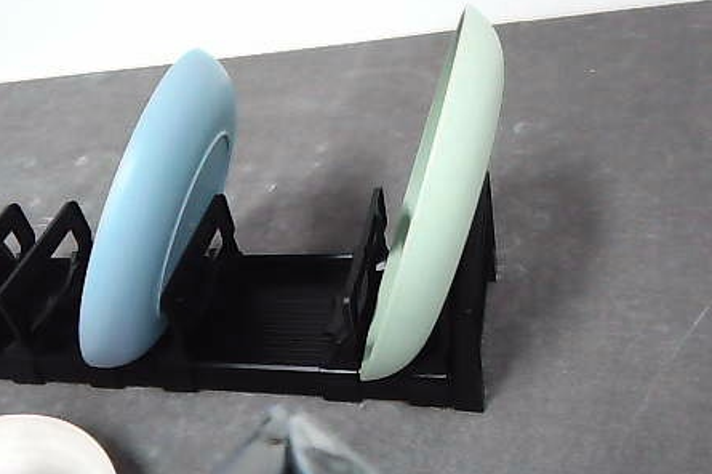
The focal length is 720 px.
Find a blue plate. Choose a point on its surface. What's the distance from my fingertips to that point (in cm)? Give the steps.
Where the fingertips would meet: pixel (288, 433), depth ≈ 13.4 cm
Blue plate: pixel (175, 160), depth ≈ 35.6 cm
Forward = object depth - fingertip depth = 35.6 - 13.4 = 22.2 cm
Right of the fingertips ≈ -5.6 cm
Down from the fingertips ≈ -9.2 cm
Straight-line distance = √(forward² + right² + down²) = √(22.2² + (-5.6)² + (-9.2)²) = 24.7 cm
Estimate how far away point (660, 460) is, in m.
0.354
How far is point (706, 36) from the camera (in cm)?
61.8
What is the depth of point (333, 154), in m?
0.633
